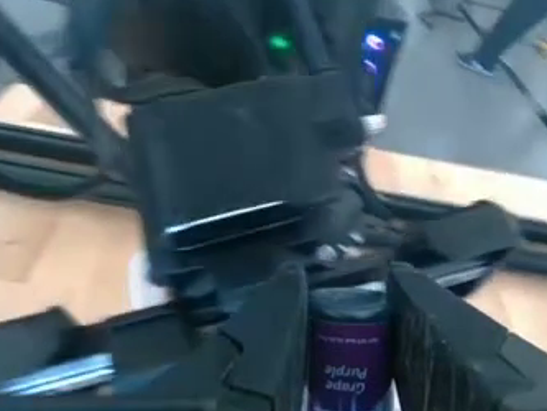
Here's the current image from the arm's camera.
[request] Please report the distance between the lens and the small food coloring bottle near <349, 370>. Use centimetres. Reply in plain English.
[reply] As far as I can tell, the small food coloring bottle near <349, 370> is 9.4 cm from the camera.
[request] The point at <506, 71> and the point at <523, 249>: which is further from the camera? Reply in plain English.
[reply] In terms of distance to the camera, between the point at <506, 71> and the point at <523, 249> the larger belongs to the point at <506, 71>.
[request] ok so the point at <541, 127> and the point at <442, 275>, which one is further away from the camera in this shot
Reply in plain English.
[reply] Comparing how far the point at <541, 127> and the point at <442, 275> are from the camera, the farther is the point at <541, 127>.
